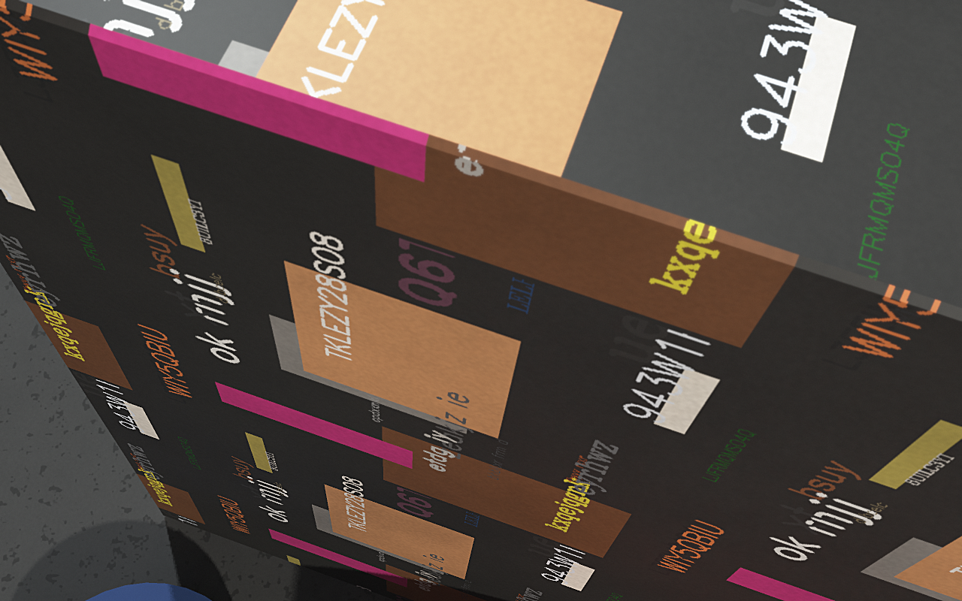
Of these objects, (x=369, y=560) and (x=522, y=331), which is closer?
(x=522, y=331)

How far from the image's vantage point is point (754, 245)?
10.3 cm

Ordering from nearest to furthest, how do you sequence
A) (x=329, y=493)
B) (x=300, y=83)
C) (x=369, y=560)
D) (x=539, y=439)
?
(x=300, y=83), (x=539, y=439), (x=329, y=493), (x=369, y=560)

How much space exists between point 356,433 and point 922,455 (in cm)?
9.0

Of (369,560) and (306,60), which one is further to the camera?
(369,560)

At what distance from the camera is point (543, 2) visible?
0.113 meters

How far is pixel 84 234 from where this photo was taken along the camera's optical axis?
5.94 inches

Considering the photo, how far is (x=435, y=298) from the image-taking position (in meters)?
0.132

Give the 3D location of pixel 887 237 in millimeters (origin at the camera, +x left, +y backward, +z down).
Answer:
(-37, -104, -6)

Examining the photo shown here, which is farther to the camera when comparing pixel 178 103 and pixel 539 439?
pixel 539 439

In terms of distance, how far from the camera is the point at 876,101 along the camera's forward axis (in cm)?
11.1

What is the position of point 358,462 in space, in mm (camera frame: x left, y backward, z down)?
(21, -197, 28)

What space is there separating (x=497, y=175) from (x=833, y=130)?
32mm

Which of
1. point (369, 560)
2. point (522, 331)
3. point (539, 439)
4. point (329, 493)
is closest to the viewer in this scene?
point (522, 331)

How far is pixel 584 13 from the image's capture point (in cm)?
11.3

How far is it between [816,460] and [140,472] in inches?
6.73

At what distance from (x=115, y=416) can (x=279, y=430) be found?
0.047m

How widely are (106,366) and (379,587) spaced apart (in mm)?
107

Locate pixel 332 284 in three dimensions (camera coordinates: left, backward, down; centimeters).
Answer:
(1.8, -13.9, -0.2)

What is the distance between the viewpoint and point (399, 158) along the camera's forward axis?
0.358 feet

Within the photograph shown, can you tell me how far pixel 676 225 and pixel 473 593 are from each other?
16.5 cm

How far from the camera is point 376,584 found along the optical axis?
10.90 inches

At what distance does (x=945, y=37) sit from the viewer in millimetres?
115
